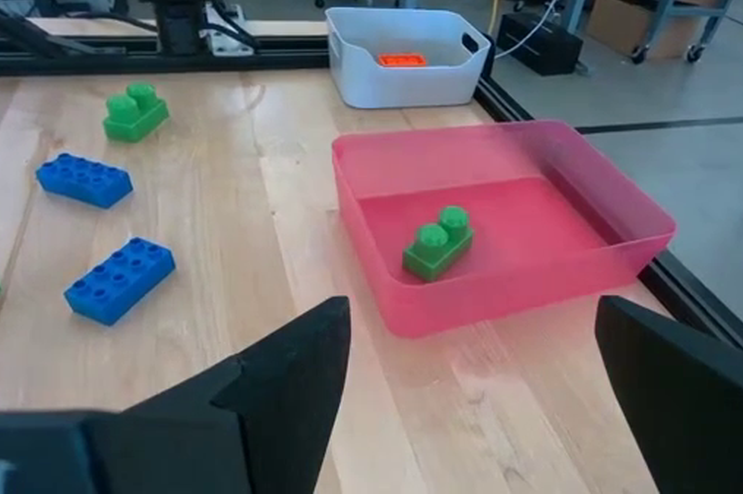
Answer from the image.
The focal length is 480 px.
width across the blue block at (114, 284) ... 3.5 cm
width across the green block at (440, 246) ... 3.9 cm
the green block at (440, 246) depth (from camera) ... 36.6 cm
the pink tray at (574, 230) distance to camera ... 45.5 cm
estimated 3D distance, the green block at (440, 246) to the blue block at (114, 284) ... 22.4 cm
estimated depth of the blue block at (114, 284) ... 31.0 cm
